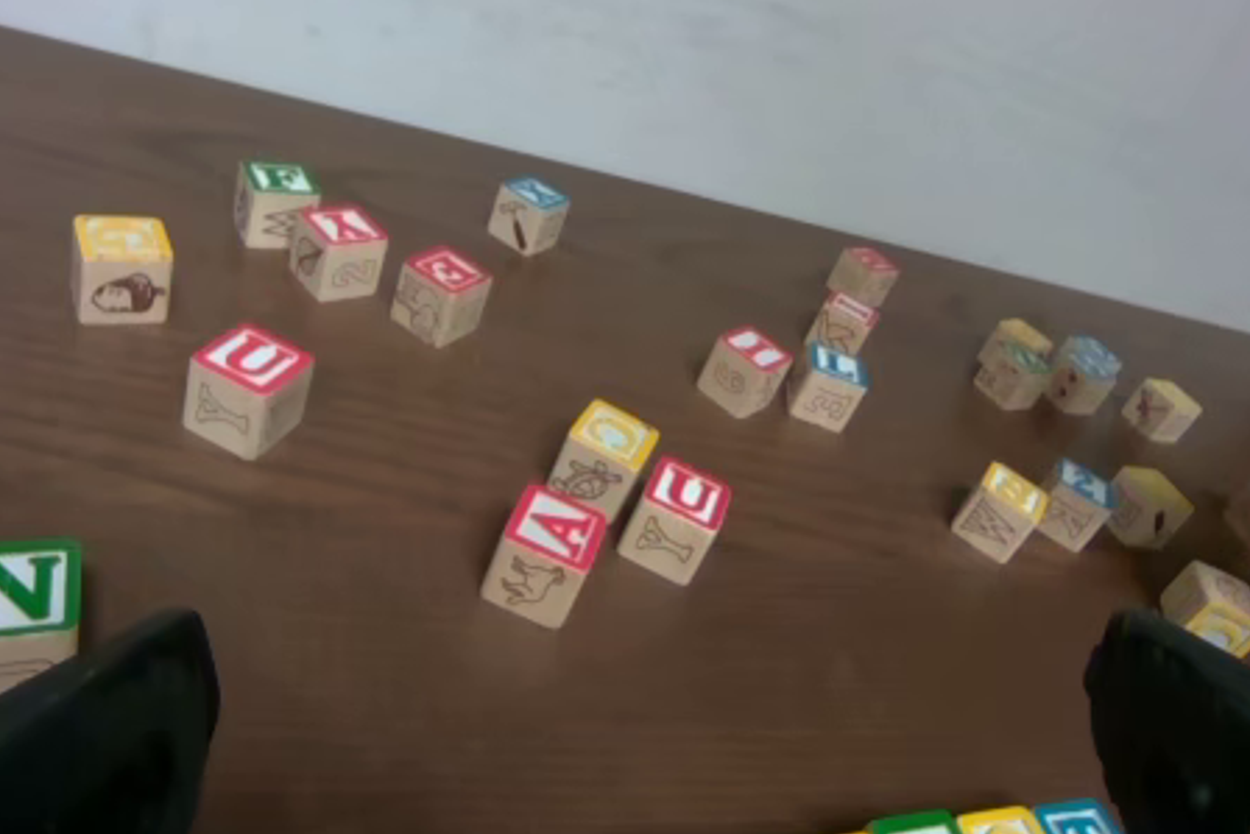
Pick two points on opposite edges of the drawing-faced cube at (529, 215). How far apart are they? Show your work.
True span ≈ 3.8 cm
Opposite edges: (497, 200), (560, 231)
Apparent span = √((560 - 497)² + (231 - 200)²) = 70 px
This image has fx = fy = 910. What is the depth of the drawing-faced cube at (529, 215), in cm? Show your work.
Distance = focal length × true span / apparent span = 910 × 3.8 / 70 = 49.4 cm
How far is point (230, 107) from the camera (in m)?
0.524
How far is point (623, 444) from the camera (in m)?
0.348
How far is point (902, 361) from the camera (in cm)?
57.0
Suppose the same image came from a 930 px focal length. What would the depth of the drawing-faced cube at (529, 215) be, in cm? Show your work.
Distance = focal length × true span / apparent span = 930 × 3.8 / 70 = 50.5 cm
